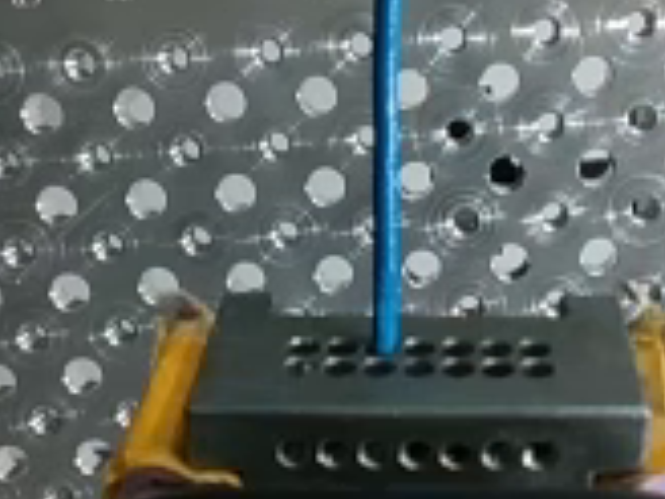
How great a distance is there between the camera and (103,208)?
0.280 meters

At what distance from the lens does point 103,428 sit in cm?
29.2

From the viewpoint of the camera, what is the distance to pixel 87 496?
0.296 metres

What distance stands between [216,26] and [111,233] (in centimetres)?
5.2

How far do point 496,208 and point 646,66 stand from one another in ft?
0.147

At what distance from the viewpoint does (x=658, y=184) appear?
269 mm

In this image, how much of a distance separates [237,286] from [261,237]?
1.3 cm

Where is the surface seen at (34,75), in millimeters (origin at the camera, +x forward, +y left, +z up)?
(274, 65, 38)

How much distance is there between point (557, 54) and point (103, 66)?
9.9cm

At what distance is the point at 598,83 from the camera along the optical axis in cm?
26.7

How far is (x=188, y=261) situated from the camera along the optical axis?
0.281 m

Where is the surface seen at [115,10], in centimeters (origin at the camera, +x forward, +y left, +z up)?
(27.0, 4.6, 5.1)

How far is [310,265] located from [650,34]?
9.1cm

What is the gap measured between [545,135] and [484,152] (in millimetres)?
14

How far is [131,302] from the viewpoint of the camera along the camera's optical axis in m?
0.284

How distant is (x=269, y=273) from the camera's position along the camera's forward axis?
0.281 m

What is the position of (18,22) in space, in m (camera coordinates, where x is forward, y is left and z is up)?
(0.272, 0.067, 0.049)

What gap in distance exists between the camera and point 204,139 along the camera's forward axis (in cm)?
27.5
